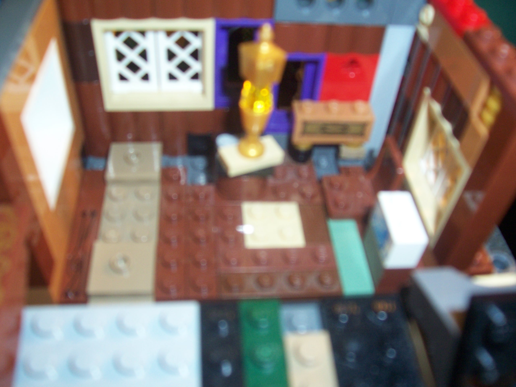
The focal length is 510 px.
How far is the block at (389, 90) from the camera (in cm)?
16.2
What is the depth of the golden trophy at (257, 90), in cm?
13.0
